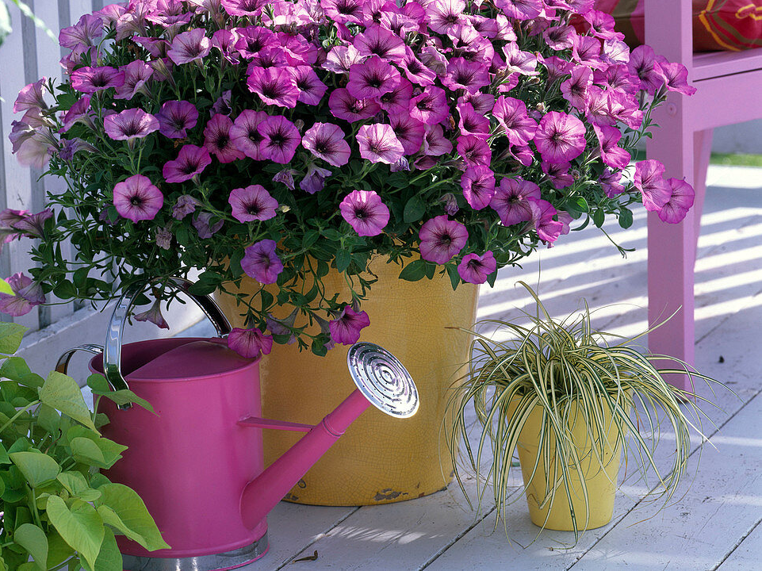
Estimate the distance that separates the watering can spout located at (323, 434) and the variegated grass plant located at (561, 385). Round it. -> 0.3 m
Is the petunia plant located at (333, 130) in excess of 4 m from the lens? -> no
what depth is the watering can spout located at (323, 434) at
Round it. -> 1.6 m
